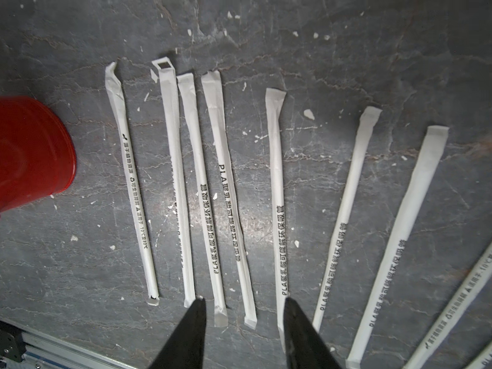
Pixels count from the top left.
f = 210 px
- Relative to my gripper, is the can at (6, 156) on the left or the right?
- The answer is left.
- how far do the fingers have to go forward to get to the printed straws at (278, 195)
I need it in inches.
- The printed straws at (278, 195): 3.6 in.
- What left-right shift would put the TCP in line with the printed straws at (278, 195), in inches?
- My estimate is 1.0 in to the right.
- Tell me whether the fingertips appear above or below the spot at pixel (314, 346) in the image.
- The fingertips appear above the spot at pixel (314, 346) in the image.
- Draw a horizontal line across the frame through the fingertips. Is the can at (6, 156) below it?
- No.
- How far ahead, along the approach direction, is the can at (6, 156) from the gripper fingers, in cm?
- 8.9 cm from the fingertips.
